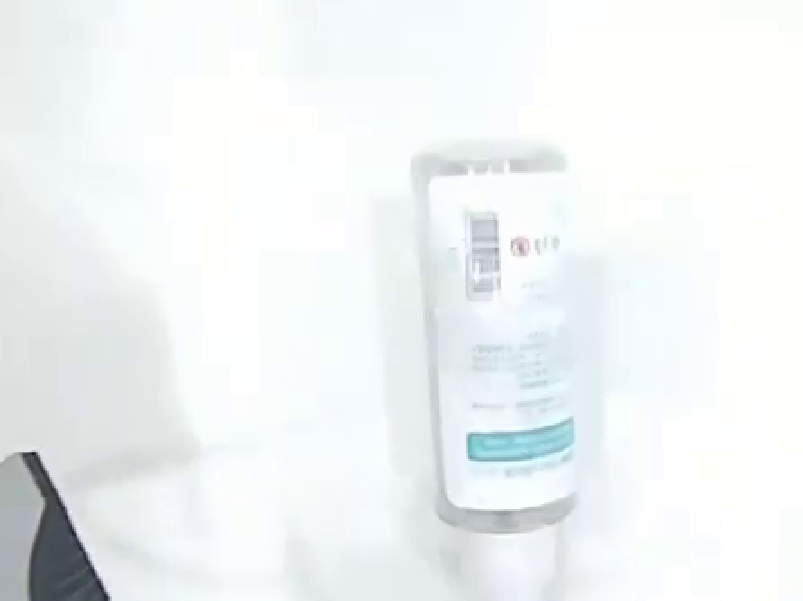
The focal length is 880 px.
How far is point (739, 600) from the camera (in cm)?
26.5
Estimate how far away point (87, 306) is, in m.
0.256
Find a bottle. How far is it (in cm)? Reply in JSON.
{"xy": [494, 331], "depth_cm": 20.9}
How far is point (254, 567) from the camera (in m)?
0.274
